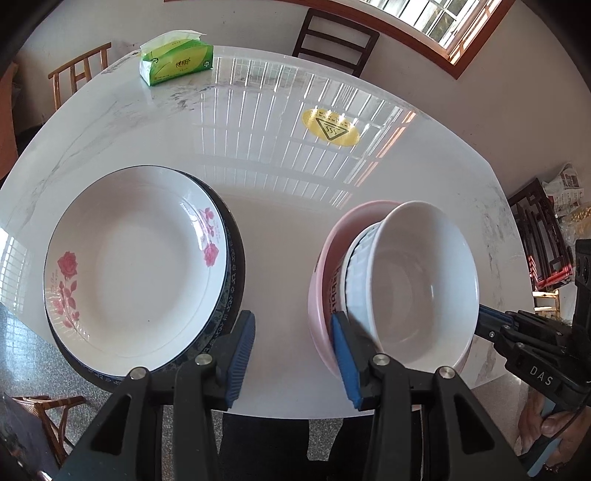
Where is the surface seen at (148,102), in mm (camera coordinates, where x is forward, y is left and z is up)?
(249, 232, 249)

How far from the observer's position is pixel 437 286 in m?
0.155

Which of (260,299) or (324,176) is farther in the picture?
(324,176)

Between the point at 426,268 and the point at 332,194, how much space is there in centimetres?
13.8

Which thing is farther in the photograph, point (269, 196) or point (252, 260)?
point (269, 196)

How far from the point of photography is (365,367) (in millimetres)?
72

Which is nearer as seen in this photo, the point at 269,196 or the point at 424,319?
the point at 424,319

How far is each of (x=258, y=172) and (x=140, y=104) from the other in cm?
25.5

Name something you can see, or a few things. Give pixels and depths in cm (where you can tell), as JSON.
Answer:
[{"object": "dark blue-rimmed plate", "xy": [234, 266], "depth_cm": 16.3}, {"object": "bench", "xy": [280, 207], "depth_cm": 22.9}, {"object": "ribbed white bowl", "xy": [356, 266], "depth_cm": 11.5}, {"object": "yellow warning sticker", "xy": [330, 126], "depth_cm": 31.2}, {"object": "white rose plate", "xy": [136, 266], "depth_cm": 15.7}, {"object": "green tissue pack", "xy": [176, 61]}]

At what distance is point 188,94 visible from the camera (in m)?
0.273

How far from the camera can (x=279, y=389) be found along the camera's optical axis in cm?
16.5

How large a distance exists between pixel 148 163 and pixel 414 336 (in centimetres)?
31.7

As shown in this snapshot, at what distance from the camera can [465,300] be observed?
135 mm

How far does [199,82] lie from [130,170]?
273 mm

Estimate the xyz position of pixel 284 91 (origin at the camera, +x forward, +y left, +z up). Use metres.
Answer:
(0.329, 0.012, 0.293)

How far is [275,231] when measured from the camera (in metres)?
0.217

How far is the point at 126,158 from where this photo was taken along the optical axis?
8.07 inches

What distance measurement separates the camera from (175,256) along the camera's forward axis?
0.551ft
